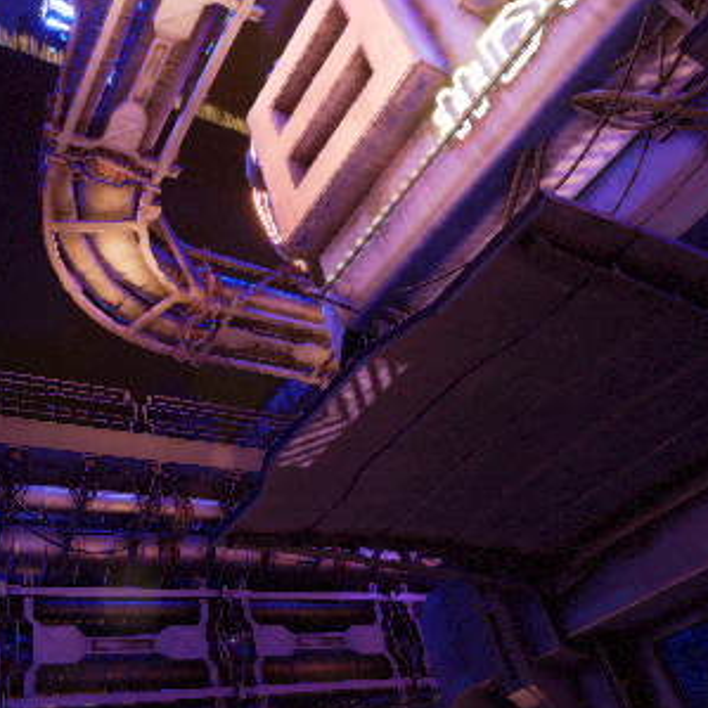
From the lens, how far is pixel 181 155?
240ft

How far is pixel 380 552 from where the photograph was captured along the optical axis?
2055 cm

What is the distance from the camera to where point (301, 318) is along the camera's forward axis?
2287 centimetres

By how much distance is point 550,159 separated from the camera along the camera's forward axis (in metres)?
9.52

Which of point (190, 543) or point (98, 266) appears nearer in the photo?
point (190, 543)

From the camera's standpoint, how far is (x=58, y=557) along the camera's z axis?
15642 millimetres

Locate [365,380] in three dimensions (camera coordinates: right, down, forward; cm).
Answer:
(6, 18, 504)

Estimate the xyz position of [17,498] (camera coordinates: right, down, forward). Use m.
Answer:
(-6.91, 2.96, 14.78)

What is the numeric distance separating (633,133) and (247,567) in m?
13.6

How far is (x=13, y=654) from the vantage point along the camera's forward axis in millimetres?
14091

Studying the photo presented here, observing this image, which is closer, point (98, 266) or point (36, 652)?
point (36, 652)

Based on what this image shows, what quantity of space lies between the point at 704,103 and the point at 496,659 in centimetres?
640

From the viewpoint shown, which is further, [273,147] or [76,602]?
[76,602]

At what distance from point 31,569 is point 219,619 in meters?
4.26

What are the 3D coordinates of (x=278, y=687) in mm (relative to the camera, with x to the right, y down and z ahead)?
(-1733, 7408, 16471)

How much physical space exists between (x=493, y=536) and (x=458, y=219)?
4157 mm

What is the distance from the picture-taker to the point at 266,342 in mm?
22470

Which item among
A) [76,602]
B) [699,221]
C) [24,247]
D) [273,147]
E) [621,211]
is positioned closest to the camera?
[699,221]

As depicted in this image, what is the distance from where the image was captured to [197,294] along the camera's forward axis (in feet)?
65.3

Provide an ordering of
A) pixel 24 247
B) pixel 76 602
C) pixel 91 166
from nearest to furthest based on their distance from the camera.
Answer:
pixel 76 602
pixel 91 166
pixel 24 247

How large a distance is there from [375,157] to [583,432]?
5.51m

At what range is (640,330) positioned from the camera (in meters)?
5.60

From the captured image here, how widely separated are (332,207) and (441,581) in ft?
17.8
